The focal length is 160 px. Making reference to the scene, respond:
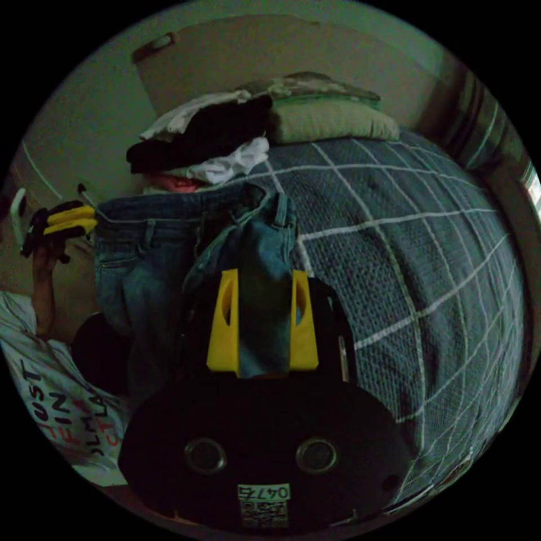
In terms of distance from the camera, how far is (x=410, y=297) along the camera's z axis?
23.2 cm

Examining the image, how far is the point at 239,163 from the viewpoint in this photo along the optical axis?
31.0 cm

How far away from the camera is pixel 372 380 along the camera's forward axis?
0.624 ft

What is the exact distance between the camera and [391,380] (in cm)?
18.7

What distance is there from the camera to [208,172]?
0.936 feet

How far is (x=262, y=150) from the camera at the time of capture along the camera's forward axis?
33.5cm

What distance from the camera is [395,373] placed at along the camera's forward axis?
189 millimetres

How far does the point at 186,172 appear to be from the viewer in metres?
0.28

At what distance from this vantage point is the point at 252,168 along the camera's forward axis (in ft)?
1.09
